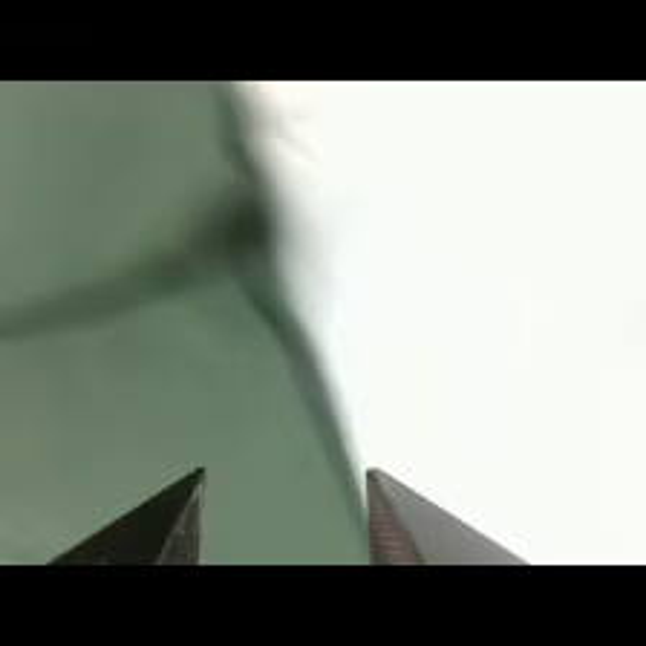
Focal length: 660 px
**Question:** Report the point-to-point distance between the point at (x=142, y=327) and the point at (x=200, y=387). Give it in cm. Round it.
**Answer:** That's roughly 4 cm.

**Question:** Estimate depth: the point at (x=468, y=396). Give it in cm. Round it.
**Answer:** Around 22 cm.

**Question:** How much is the distance from the point at (x=382, y=529) to the point at (x=284, y=356)? Give it in cm. Round it.
**Answer:** Roughly 9 cm.

